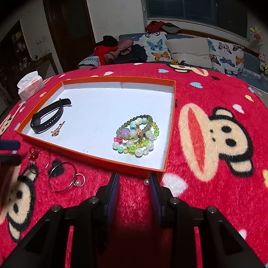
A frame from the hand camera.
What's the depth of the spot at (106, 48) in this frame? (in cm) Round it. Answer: 119
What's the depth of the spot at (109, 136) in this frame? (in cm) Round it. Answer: 19
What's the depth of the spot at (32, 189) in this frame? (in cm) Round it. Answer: 13
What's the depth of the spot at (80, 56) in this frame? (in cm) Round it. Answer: 189
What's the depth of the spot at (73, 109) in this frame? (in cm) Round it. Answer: 24
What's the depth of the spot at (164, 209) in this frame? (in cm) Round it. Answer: 7
